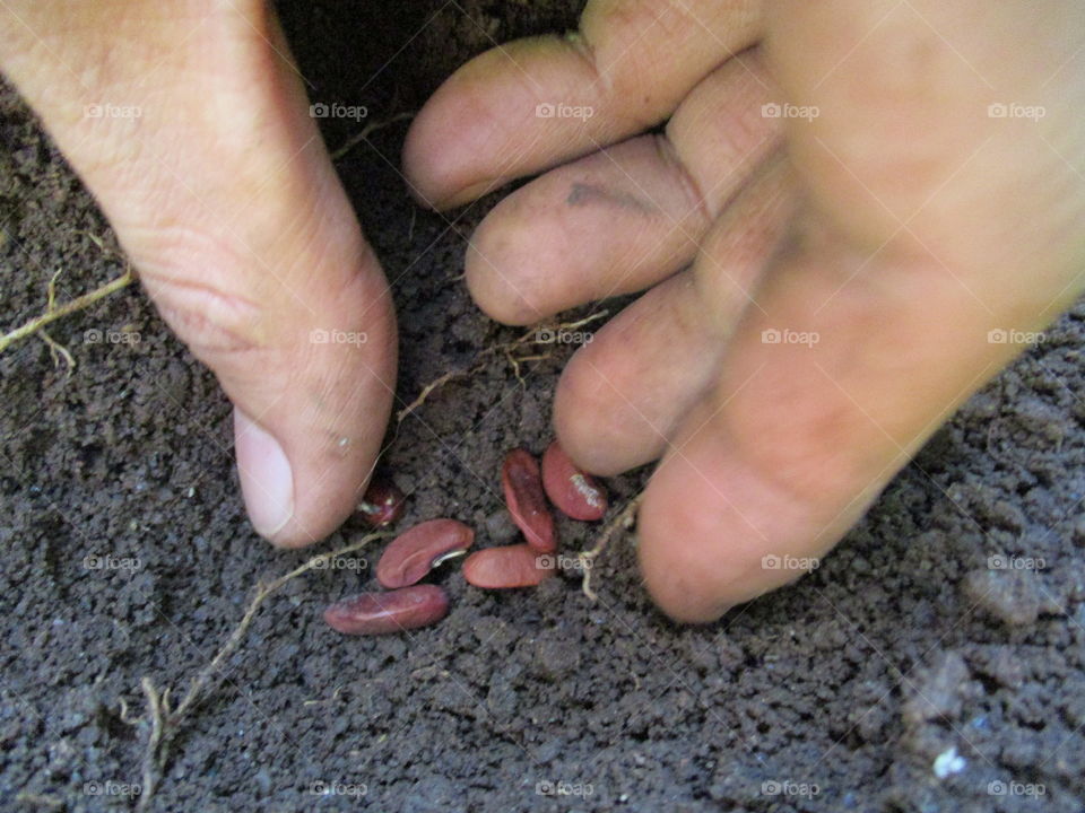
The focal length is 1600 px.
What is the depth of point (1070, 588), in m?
0.182
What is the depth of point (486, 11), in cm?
22.1
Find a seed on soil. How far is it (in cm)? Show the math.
Position in the image: (389, 611)
Edges: (324, 620), (448, 602)
Size in the image = √((448 − 324)² + (620 − 602)²) = 125 px
True size ≈ 1.6 cm
Distance from the camera = focal length × true size ÷ size in the image = 1600 × 1.6 ÷ 125 = 20.5 cm
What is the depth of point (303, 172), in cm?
19.4
